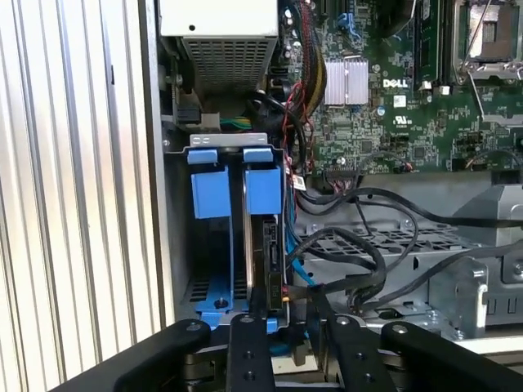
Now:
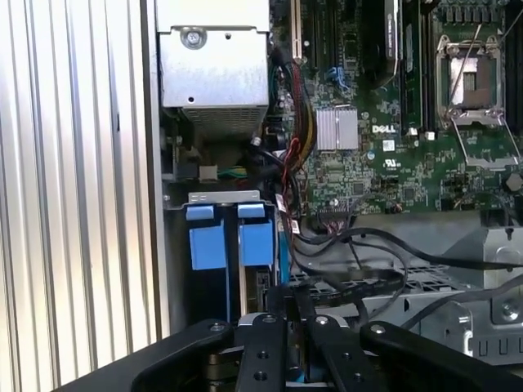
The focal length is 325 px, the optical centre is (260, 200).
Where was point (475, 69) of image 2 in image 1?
[496, 18]
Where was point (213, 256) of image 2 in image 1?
[217, 203]
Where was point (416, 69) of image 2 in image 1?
[433, 15]
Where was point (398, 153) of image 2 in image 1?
[409, 109]
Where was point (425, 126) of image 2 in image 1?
[439, 80]
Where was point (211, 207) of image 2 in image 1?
[214, 151]
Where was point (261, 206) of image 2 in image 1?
[269, 150]
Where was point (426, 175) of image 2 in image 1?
[438, 134]
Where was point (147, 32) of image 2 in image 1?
out of view
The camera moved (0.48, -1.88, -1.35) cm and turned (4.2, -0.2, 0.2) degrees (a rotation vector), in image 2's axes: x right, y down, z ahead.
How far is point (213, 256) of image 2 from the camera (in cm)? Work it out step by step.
Match in image 1: (217, 203)
Lens distortion: small
Without the rotation = (217, 203) rotated by (-4.2, 0.2, -0.2) degrees = (218, 227)
Parallax in y = 227 - 256 = -29 px
Pixels from centre = 227 - 200 = 27 px
Depth = (focal length × move down - pixels from centre × move ahead) / parallax = (325 × (-1.88) - 27 × (-1.35)) / (-29) = (-611 - (-36.45)) / (-29) = -574.55 / (-29) = 19.8 cm
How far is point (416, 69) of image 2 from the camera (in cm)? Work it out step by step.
Match in image 1: (433, 15)
Lens distortion: small
Without the rotation = (433, 15) rotated by (-4.2, 0.2, -0.2) degrees = (427, 44)
Parallax in y = 44 - 69 = -25 px
Pixels from centre = 44 - 200 = -156 px
Depth = (focal length × move down - pixels from centre × move ahead) / parallax = (325 × (-1.88) - (-156) × (-1.35)) / (-25) = (-611 - 210.6) / (-25) = -821.6 / (-25) = 32.9 cm
